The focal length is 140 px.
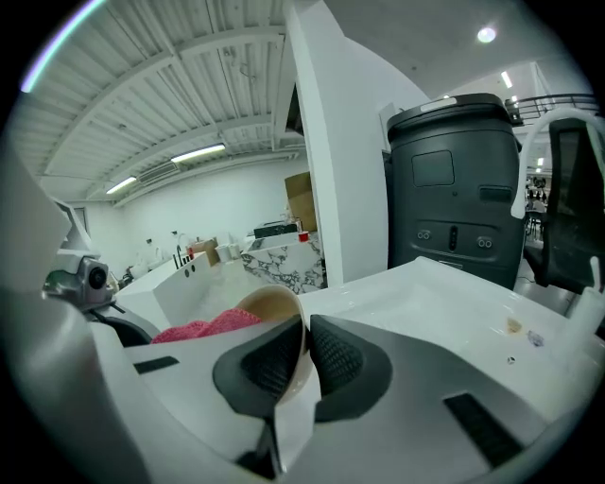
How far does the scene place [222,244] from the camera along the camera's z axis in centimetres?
412.4

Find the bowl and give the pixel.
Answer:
(274,308)

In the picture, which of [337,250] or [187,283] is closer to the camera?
[337,250]

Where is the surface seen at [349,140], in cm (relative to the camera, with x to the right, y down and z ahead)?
(16.6, -40.4, 45.9)

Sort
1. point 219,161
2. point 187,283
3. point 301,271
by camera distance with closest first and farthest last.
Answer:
1. point 301,271
2. point 187,283
3. point 219,161

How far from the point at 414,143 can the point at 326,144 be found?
0.356 m

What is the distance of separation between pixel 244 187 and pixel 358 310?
455.3cm

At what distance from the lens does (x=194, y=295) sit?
173.4 centimetres

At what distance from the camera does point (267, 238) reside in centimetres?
122.1

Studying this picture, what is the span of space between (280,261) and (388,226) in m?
0.621

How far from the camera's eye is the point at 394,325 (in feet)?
0.831

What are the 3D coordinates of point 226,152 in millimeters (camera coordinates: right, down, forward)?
(-2261, -2688, 3358)

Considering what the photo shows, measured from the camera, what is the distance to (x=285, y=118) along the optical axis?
2158 mm

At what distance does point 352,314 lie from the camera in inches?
11.54

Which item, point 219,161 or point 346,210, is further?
point 219,161

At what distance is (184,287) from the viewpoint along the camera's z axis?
1563 mm

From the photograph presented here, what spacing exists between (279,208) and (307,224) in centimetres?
274.0

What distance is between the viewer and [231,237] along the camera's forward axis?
13.586ft
